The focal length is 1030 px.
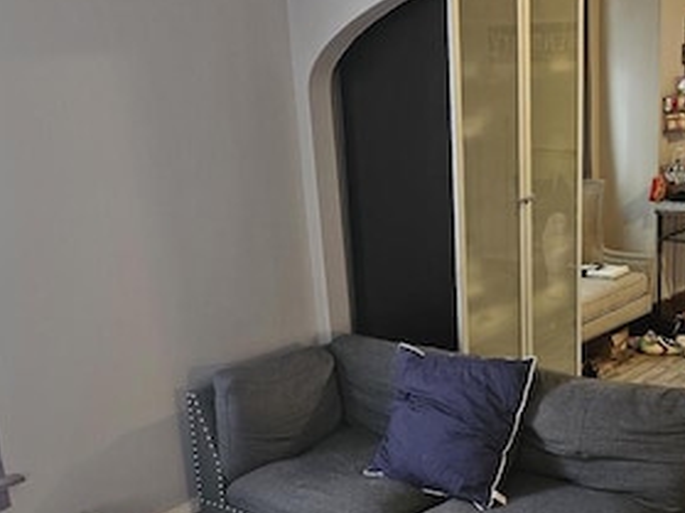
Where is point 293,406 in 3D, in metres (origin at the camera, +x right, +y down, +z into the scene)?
(-0.18, 0.55, 3.76)

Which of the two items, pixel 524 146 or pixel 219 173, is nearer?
pixel 219 173

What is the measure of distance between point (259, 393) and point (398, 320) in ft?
3.03

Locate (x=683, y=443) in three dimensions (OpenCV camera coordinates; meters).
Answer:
(1.02, 0.56, 2.97)

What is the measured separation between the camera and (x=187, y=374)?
3.84m

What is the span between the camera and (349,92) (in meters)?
4.30

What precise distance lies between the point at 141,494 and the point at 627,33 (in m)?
4.20

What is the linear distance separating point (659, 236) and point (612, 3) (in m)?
1.44

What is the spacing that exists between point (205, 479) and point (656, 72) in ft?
12.9

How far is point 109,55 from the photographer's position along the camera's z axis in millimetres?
3536

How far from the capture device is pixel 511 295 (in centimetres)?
471

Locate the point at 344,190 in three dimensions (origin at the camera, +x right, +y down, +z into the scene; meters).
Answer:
(0.02, -0.27, 4.34)

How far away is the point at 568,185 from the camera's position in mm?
5128

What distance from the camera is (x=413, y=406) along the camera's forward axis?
136 inches

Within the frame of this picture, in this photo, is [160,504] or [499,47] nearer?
[160,504]

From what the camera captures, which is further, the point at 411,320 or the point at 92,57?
the point at 411,320

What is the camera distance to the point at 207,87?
12.6 ft

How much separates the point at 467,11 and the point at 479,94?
0.33 metres

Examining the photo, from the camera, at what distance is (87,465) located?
3.55 metres

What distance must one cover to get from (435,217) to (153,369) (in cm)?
128

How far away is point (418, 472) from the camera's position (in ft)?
10.8
